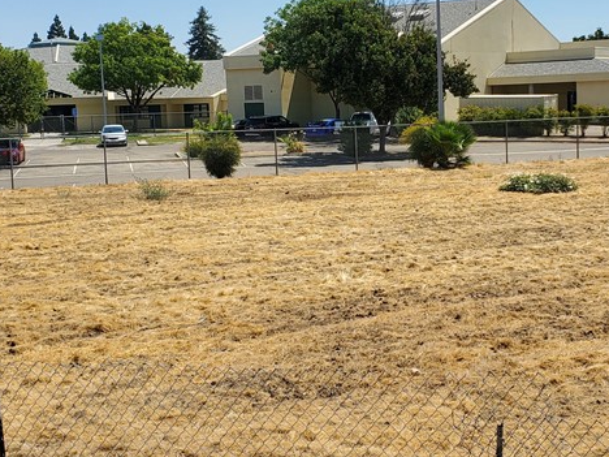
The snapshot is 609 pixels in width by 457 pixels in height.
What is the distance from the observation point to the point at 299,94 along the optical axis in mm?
71369

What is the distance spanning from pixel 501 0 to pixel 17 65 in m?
36.4

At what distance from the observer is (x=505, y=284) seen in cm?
1402

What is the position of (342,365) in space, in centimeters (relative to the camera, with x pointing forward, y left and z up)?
(1050, -42, -146)

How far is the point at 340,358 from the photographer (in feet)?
35.2

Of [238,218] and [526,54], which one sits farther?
[526,54]

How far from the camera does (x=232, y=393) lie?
974 cm

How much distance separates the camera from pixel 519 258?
16.1 metres

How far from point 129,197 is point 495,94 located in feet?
145

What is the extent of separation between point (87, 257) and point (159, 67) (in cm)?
6235

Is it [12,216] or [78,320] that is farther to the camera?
[12,216]

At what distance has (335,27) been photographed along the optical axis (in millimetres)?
51944

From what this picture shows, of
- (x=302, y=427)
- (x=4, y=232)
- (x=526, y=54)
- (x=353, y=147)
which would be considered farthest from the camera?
(x=526, y=54)

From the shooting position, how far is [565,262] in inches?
614

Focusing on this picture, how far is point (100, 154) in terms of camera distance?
50831 mm

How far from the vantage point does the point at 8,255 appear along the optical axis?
1840cm

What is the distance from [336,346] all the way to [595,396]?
319 cm

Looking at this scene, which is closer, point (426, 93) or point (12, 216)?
point (12, 216)

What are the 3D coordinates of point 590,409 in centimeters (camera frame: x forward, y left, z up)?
(877, -262, -166)

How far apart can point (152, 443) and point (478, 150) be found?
39.2 meters

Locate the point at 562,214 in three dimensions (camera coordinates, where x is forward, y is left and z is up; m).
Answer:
(21.00, -5.71, 0.31)

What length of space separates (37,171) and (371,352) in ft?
108

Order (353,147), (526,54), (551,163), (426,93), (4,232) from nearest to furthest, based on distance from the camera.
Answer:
1. (4,232)
2. (551,163)
3. (353,147)
4. (426,93)
5. (526,54)
